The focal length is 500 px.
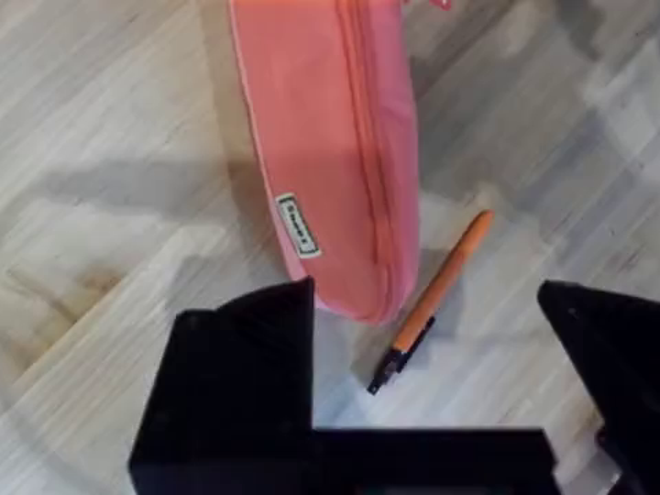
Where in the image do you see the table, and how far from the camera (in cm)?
[43,124], 27.3 cm

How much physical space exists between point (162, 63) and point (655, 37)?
35.9cm

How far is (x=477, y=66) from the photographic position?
0.345 m

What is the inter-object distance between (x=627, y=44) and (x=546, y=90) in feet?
0.262

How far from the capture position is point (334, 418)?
0.320m

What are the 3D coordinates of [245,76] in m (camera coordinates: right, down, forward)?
(-0.047, -0.094, 0.275)

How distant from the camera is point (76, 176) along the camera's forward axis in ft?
0.910

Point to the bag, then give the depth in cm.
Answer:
[326,151], 24.2 cm

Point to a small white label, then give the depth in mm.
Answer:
[297,226], 270 mm

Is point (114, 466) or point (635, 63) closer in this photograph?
point (114, 466)

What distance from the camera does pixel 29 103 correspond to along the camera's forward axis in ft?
0.888

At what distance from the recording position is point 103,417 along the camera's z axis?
282 mm

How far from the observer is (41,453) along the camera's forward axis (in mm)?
273

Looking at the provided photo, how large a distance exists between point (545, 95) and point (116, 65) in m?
0.285

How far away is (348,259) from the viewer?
0.257m

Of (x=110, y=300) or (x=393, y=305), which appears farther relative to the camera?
(x=110, y=300)

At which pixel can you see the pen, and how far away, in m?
[432, 299], 0.332 m

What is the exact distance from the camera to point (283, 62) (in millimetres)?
250

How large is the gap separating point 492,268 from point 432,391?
0.094 metres

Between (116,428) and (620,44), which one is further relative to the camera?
(620,44)

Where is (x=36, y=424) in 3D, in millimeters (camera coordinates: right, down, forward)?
(-163, 98, 272)
